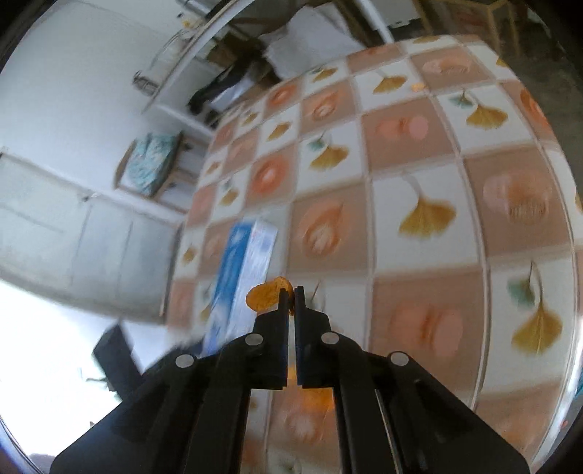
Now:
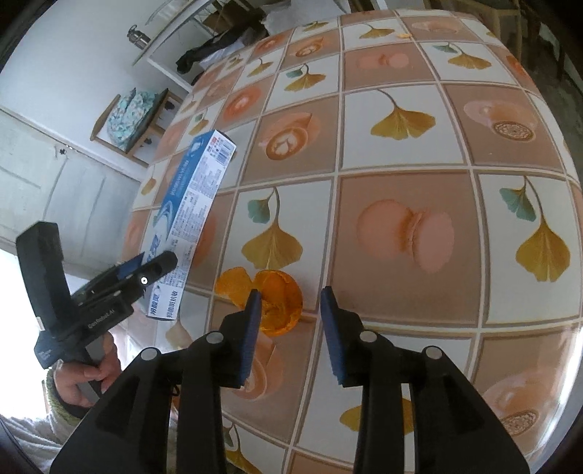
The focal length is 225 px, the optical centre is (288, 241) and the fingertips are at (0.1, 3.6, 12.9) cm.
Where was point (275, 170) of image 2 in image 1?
[315, 267]
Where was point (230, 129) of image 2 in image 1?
[264, 211]
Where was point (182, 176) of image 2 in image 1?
[231, 267]
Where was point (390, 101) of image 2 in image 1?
[414, 192]
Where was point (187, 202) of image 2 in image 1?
[240, 296]
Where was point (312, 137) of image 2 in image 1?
[345, 233]
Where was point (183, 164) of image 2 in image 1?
[228, 256]
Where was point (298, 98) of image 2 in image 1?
[326, 181]
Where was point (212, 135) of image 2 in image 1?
[253, 229]
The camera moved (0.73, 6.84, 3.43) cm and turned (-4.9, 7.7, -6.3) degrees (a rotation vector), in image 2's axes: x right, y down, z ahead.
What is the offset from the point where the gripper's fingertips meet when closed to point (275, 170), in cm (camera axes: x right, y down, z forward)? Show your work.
In image 1: (315, 267)
Lens distortion: small
Without the rotation = (315, 267) rotated by (4.9, -7.7, 6.3) degrees = (283, 249)
Shift in y = 249 - 170 = 79 px
Pixels from centre = 249 - 241 = 8 px
Depth = (focal length * move down - pixels from centre * move ahead) / shift = (225 * 6.84 - 8 * 3.43) / 79 = (1539 - 27.44) / 79 = 1511.56 / 79 = 19.1 cm
Right of the camera ≈ -1.2 cm
Down from the camera ≈ -6.2 cm
Offset = (right, down, depth) - fingertips = (-1.2, -6.2, 19.1) - (0.1, 3.6, 12.9) = (-1.3, -9.8, 6.2) cm
Would the fingertips close on that exact spot? no
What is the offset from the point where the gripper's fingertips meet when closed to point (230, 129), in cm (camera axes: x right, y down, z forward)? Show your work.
In image 1: (264, 211)
Lens distortion: too large to triangulate
Depth ≈ 25.2 cm
Right of the camera ≈ -7.3 cm
Down from the camera ≈ -14.0 cm
Offset = (right, down, depth) - fingertips = (-7.3, -14.0, 25.2) - (0.1, 3.6, 12.9) = (-7.4, -17.6, 12.3) cm
Would the fingertips close on that exact spot? no
